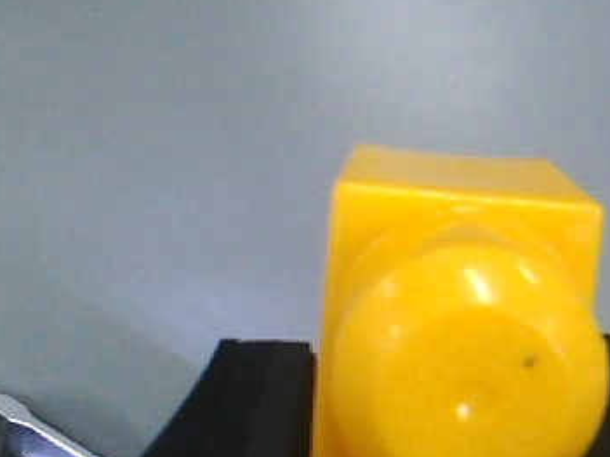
The Euclidean distance from the gripper fingertips to the yellow studded brick is 3.2 cm.
